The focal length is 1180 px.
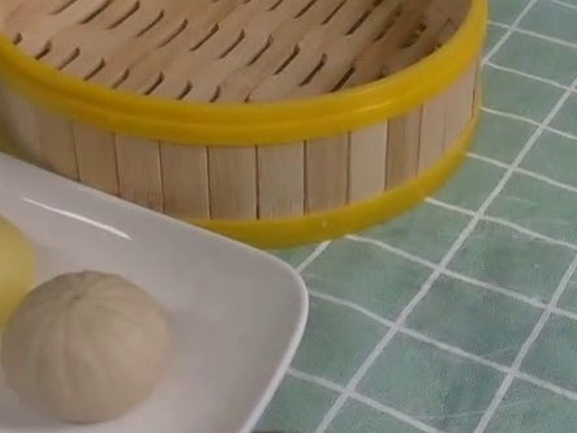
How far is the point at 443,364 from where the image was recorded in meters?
0.429

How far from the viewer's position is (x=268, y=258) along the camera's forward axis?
0.434m

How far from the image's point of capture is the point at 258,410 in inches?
15.20

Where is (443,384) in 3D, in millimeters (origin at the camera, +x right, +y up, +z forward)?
(55, -60, 422)

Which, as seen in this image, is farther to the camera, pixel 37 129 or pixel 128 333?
pixel 37 129

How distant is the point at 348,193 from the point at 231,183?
4.8 centimetres

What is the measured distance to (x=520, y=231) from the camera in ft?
1.606

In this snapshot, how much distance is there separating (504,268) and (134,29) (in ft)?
0.696

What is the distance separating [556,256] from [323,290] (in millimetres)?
98

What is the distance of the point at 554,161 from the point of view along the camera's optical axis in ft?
1.736

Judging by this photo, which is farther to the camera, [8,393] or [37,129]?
[37,129]

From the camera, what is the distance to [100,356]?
0.384m

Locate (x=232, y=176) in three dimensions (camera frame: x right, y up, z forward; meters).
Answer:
(-0.021, 0.015, 0.459)

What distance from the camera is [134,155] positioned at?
0.461m

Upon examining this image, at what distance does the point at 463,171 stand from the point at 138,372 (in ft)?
0.635

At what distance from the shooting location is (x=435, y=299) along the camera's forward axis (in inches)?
17.97

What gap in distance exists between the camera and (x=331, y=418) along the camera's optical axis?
0.409 metres

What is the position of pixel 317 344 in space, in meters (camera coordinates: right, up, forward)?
(0.011, -0.047, 0.437)

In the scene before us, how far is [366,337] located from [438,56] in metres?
0.117

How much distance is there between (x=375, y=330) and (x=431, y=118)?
0.095 m
